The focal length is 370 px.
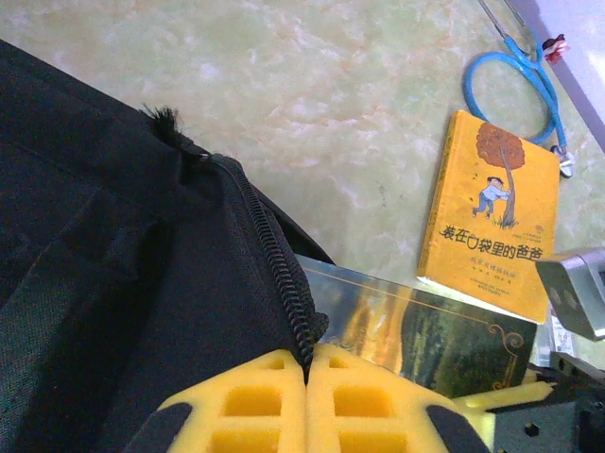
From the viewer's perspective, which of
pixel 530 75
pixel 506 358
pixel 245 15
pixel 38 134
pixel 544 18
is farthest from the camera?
pixel 544 18

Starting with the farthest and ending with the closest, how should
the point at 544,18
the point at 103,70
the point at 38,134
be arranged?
the point at 544,18 > the point at 103,70 > the point at 38,134

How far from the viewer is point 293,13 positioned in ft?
1.320

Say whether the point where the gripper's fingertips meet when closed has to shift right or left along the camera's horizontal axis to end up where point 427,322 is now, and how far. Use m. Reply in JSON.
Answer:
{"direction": "right", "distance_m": 0.066}

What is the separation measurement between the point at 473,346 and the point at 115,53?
1.194ft

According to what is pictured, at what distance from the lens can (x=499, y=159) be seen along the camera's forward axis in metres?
0.426

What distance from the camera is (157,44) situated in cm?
34.4

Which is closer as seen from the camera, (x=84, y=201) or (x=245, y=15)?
(x=84, y=201)

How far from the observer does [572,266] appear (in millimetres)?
179

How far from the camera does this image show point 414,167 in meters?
0.404

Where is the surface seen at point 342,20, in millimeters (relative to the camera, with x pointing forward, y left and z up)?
(423, -46, 236)

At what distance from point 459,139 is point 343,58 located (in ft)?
0.523

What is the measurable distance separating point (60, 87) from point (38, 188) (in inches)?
3.20

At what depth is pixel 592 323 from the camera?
0.574 feet

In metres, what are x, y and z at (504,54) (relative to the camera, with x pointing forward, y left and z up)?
(0.487, -0.267, 0.228)

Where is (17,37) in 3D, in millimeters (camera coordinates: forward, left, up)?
(306, 237, 157)

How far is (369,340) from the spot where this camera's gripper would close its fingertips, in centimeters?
10.9

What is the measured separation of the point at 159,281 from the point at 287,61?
25.6 centimetres

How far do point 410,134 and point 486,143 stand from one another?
3.66 inches

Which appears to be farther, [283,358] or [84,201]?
[84,201]

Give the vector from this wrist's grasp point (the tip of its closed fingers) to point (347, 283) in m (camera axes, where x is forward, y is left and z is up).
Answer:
(0.104, -0.023, -0.001)

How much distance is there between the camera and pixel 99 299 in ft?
0.831

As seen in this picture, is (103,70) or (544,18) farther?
(544,18)

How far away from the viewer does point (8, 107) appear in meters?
0.266

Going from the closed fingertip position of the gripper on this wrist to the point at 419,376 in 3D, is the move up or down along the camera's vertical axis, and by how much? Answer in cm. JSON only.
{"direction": "down", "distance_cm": 4.8}

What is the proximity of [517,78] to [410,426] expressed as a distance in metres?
0.565

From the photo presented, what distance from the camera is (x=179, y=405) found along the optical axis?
0.063 m
